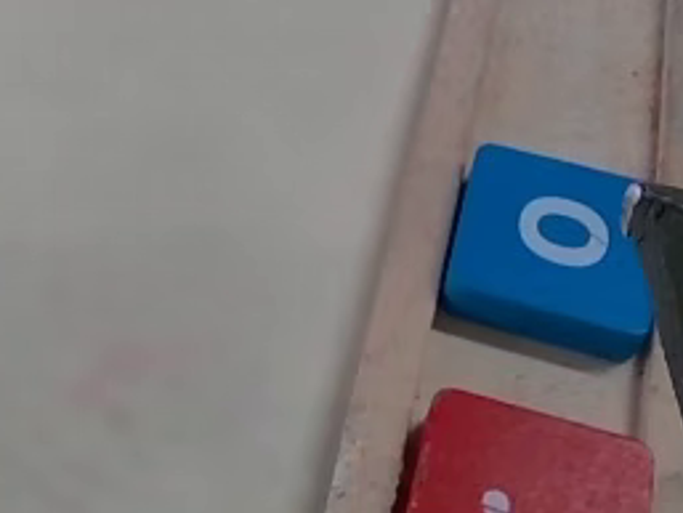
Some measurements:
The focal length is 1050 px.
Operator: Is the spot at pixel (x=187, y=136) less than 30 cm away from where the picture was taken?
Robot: Yes.
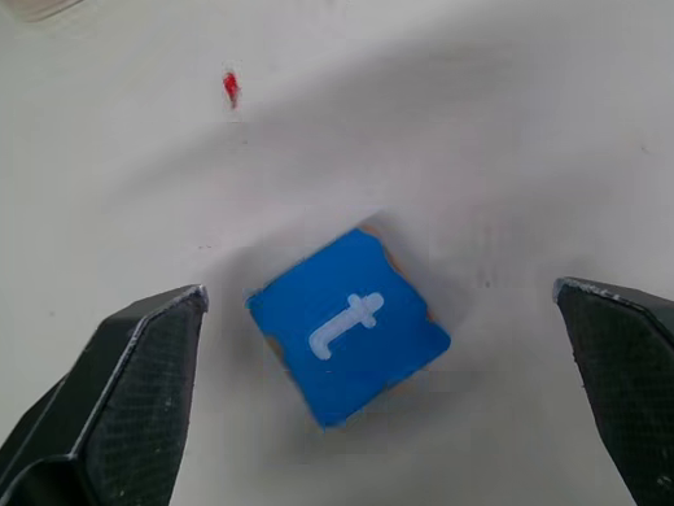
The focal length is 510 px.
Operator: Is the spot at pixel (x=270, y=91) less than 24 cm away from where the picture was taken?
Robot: Yes.
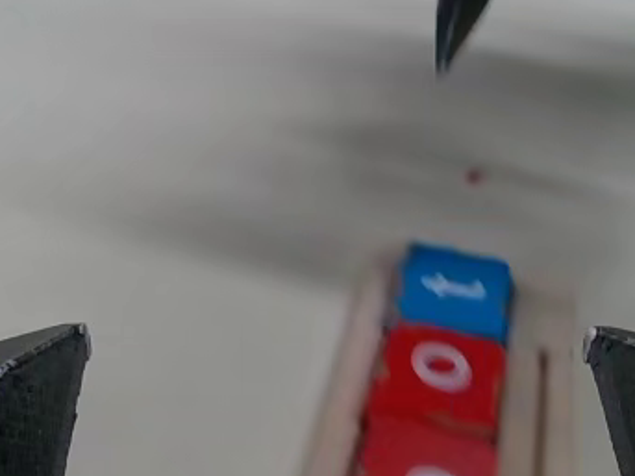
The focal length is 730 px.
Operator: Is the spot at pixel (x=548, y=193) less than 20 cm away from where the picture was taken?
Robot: No.
